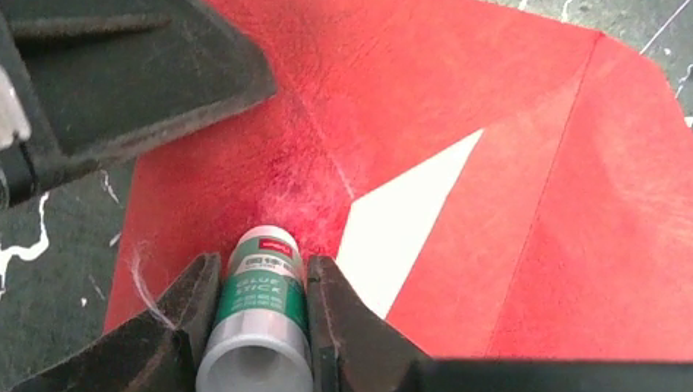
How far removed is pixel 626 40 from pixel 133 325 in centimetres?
14.1

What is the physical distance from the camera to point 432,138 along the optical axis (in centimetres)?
17.0

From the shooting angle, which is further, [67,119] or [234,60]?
[234,60]

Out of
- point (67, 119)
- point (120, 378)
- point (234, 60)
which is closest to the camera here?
point (120, 378)

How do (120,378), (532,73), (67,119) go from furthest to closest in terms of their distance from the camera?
(532,73) > (67,119) > (120,378)

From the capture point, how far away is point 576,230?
7.00 inches

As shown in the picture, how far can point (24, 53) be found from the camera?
10.0 cm

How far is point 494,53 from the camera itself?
16.6 centimetres

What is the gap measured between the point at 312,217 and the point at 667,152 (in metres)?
0.096

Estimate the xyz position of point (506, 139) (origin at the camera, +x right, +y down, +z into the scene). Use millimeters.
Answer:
(42, -15, 171)

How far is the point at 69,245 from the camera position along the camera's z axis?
0.175m

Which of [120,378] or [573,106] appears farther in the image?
[573,106]

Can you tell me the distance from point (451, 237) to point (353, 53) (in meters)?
0.056

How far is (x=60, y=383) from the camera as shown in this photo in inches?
2.86

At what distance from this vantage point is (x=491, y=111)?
0.556 feet

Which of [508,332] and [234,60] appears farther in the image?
[508,332]

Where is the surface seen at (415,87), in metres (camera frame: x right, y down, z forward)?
(0.018, -0.028, 0.167)

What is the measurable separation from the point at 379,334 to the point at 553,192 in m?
0.097

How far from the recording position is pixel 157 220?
17.2cm

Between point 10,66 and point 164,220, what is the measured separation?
0.301 feet

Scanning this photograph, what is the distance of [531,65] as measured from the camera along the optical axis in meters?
0.168

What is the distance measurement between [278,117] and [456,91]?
4.7 centimetres

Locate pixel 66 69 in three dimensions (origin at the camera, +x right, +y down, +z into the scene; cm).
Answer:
(-5.0, -2.2, 10.8)
